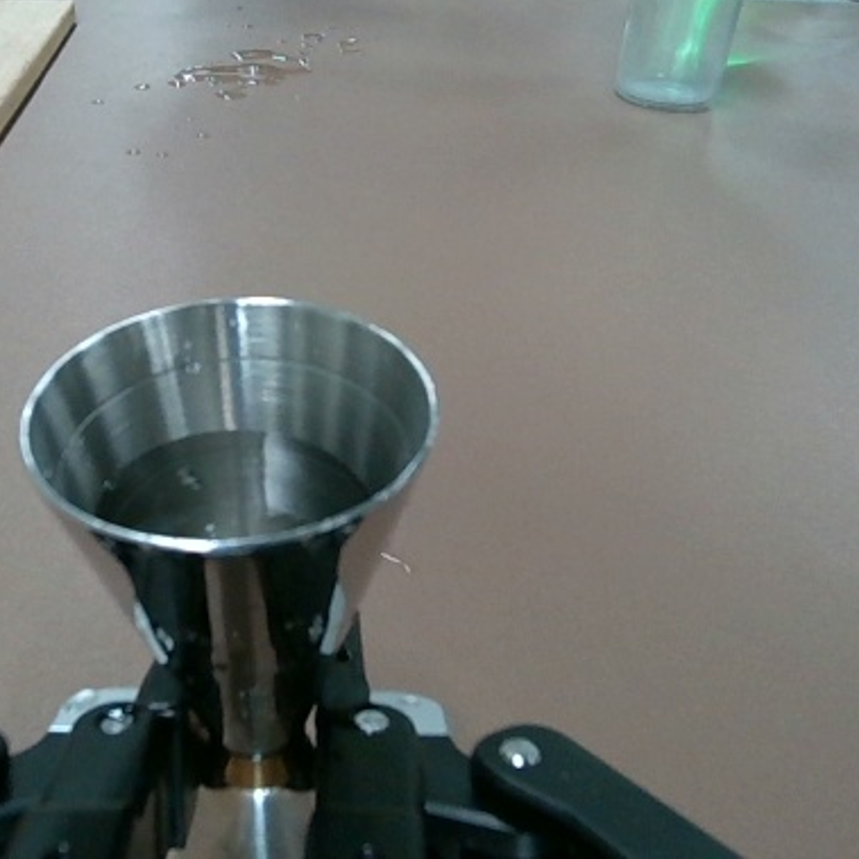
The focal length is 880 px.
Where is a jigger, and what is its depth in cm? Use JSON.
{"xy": [230, 449], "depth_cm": 12.9}
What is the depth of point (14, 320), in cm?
34.0
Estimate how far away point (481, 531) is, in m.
0.253
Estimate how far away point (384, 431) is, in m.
0.119
